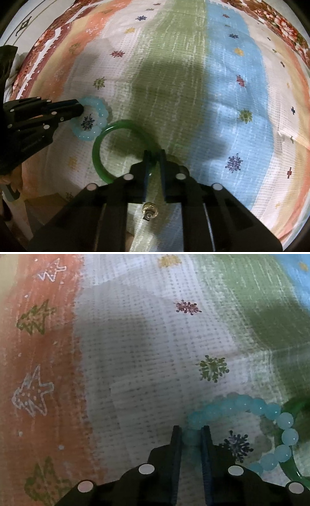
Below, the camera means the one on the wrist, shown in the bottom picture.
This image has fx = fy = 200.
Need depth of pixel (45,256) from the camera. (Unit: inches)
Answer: About 7.1 in
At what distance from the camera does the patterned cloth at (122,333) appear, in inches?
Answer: About 5.5 in
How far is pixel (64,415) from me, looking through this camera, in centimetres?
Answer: About 12.0 cm
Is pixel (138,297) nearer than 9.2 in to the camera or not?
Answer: Yes
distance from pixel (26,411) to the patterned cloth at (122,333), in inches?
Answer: About 3.6 in
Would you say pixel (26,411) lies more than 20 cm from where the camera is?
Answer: No
